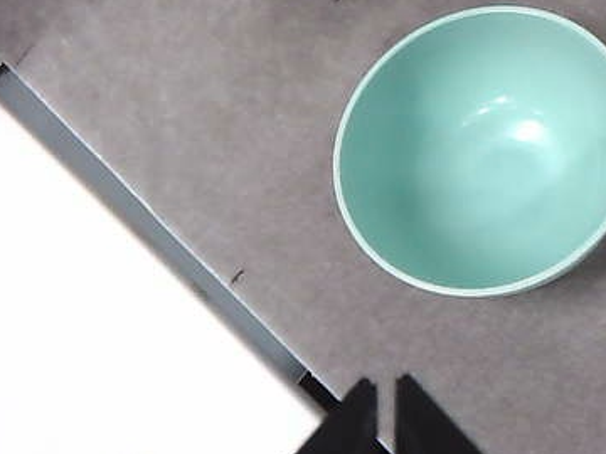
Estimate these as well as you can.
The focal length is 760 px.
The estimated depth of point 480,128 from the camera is 34.0 centimetres.
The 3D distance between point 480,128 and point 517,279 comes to 8.3 centimetres.
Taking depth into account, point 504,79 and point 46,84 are 28.3 centimetres apart.
